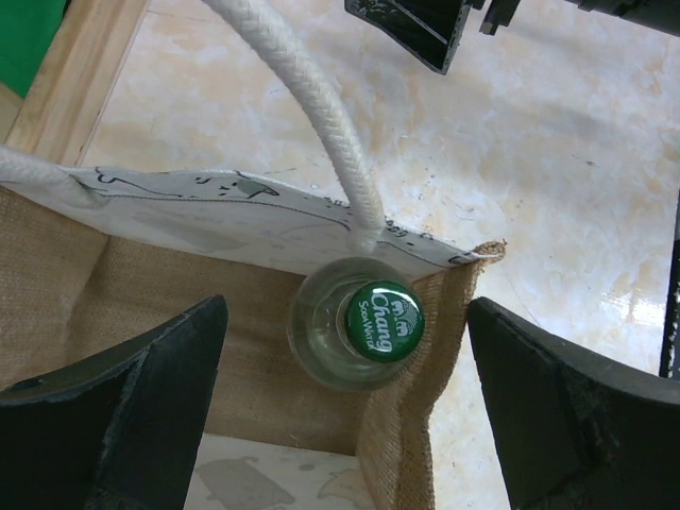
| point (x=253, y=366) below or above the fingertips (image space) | Below. |
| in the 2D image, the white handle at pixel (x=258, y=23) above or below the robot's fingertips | Above. |
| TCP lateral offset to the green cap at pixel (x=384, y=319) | 0.012 m to the right. |
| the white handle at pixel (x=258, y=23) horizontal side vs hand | Left. |
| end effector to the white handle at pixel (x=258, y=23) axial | 0.011 m. |
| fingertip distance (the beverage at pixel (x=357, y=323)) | 0.016 m. |
